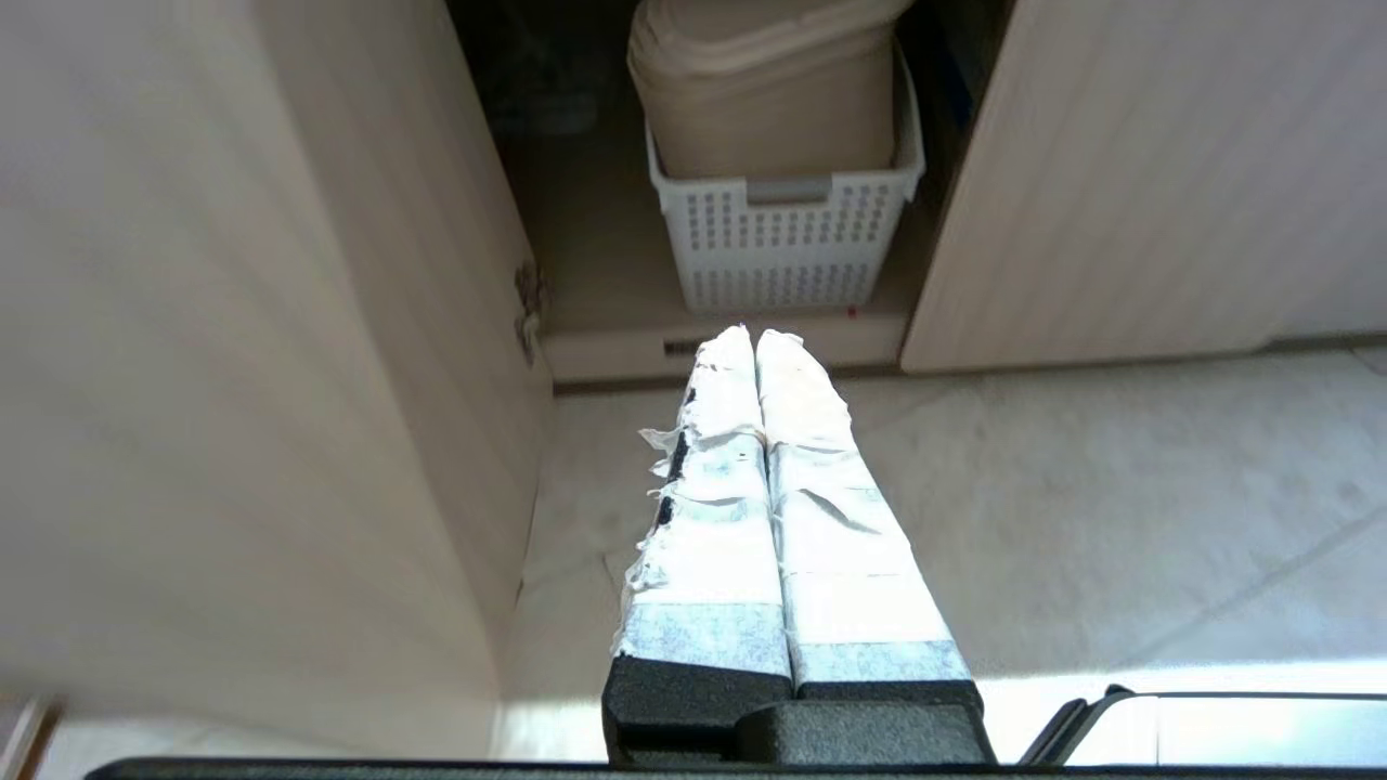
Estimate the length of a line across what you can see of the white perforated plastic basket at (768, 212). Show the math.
Physical size ≈ 24.3 cm
Opposite edges: (665, 226), (912, 193)
Size in the image = √((912 - 665)² + (226 - 193)²) = 249 px
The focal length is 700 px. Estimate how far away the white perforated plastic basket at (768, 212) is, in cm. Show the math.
Depth = focal length · physical size / size in the image = 700 · 24.3 / 249 = 68.3 cm
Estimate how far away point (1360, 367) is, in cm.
82.9
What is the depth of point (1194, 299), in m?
0.72
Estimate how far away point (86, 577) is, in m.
0.24
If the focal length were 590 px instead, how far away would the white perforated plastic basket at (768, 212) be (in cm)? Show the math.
Depth = focal length · physical size / size in the image = 590 · 24.3 / 249 = 57.6 cm
